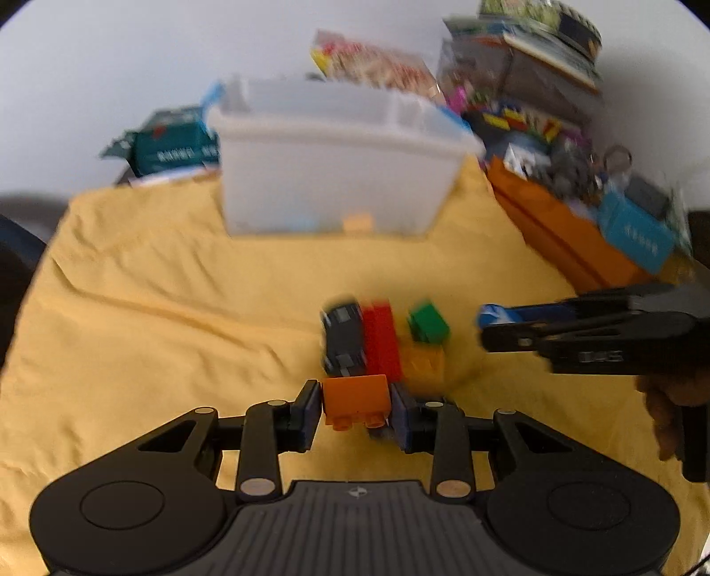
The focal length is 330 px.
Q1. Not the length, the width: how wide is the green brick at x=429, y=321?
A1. My estimate is 0.03m.

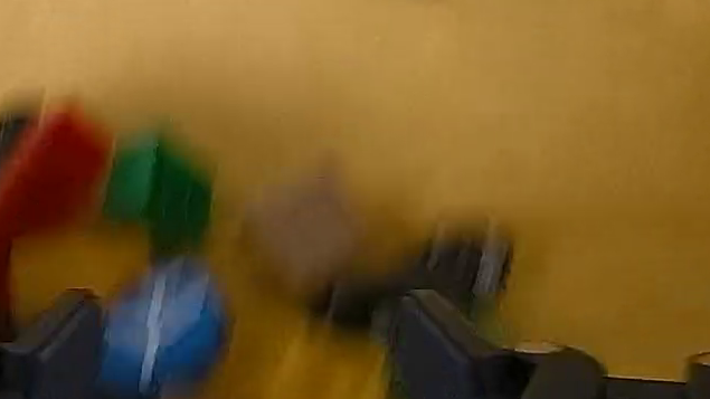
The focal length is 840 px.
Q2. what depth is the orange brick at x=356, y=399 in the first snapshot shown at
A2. The orange brick at x=356, y=399 in the first snapshot shown sits about 0.14m away.

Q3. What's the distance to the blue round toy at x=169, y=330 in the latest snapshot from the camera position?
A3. About 0.21m.

